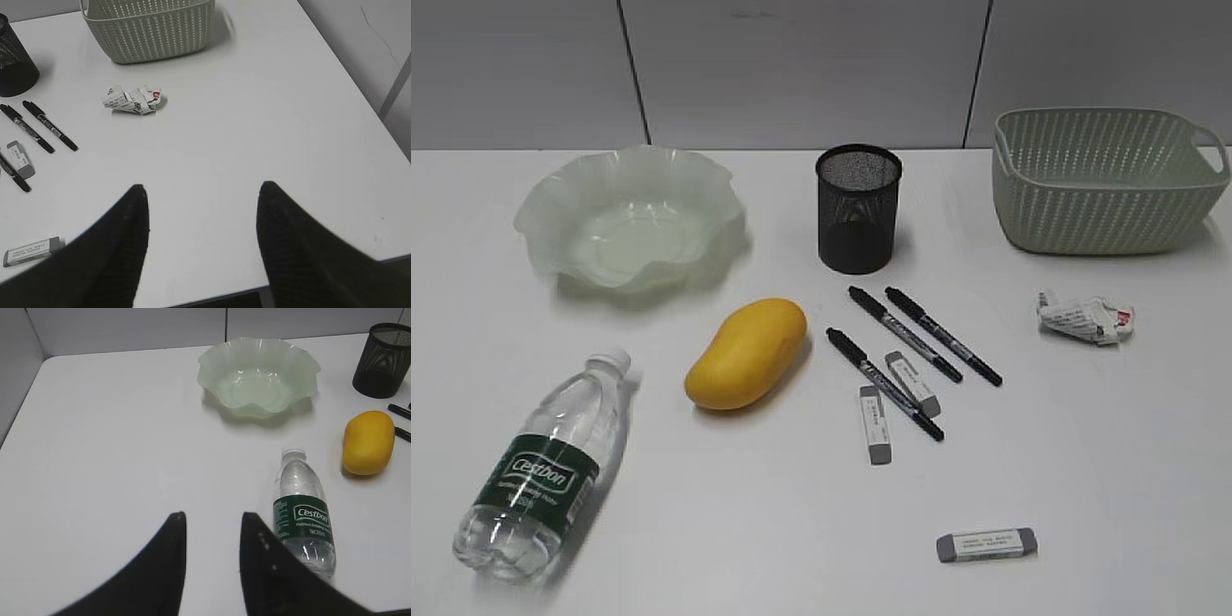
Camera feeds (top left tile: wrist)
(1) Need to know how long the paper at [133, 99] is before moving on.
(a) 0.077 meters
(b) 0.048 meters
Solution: a
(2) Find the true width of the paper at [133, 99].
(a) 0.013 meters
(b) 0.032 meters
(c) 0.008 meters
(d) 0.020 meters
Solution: b
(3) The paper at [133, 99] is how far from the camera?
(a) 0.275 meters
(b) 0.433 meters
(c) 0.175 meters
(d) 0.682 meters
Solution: b
